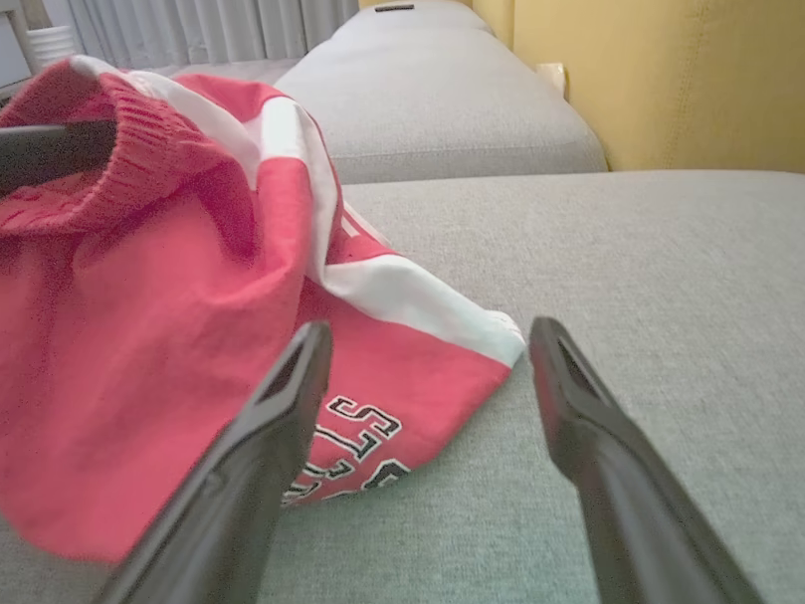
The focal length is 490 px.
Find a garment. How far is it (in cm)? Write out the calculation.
Pixel: (85, 319)
Opposite edges: (47, 548), (322, 144)
Size in pixels = sqrt((322 - 47)**2 + (548 - 144)**2) = 489 px
Physical size ~ 16.4 cm
Distance from the camera = focal length * physical size / size in pixels = 490 * 16.4 / 489 = 16.4 cm
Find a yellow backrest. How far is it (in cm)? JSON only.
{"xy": [738, 16], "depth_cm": 48.5}
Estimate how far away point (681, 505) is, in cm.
6.3
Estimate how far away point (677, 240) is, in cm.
31.3
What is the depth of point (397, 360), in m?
0.20
